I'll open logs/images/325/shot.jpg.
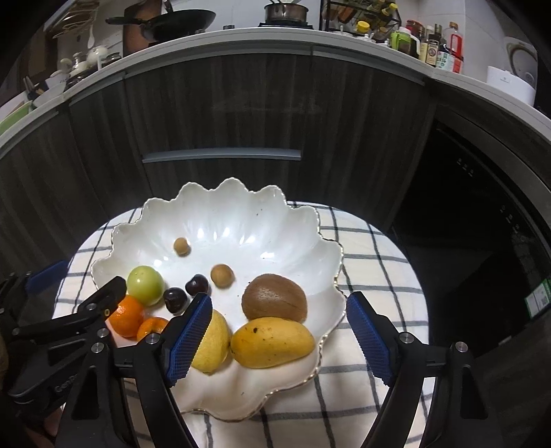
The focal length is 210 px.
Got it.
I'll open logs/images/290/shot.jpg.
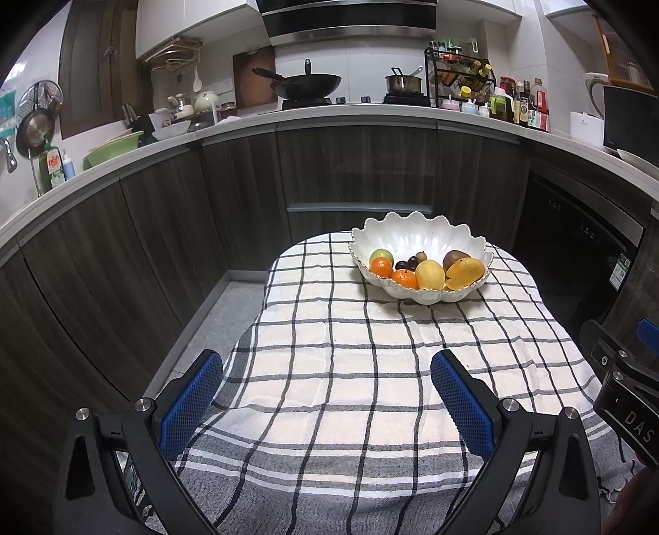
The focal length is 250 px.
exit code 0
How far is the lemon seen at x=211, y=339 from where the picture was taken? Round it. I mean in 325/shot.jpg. 16cm.
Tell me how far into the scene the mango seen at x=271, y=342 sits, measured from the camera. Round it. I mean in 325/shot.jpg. 15cm.
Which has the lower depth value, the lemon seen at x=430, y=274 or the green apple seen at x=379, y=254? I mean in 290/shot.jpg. The lemon.
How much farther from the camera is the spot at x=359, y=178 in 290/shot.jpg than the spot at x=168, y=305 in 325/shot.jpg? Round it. 70cm.
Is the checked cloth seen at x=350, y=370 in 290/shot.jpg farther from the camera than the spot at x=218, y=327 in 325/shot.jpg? Yes.
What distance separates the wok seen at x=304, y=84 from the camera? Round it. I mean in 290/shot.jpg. 84cm.
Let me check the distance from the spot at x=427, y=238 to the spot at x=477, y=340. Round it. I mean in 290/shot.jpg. 29cm.
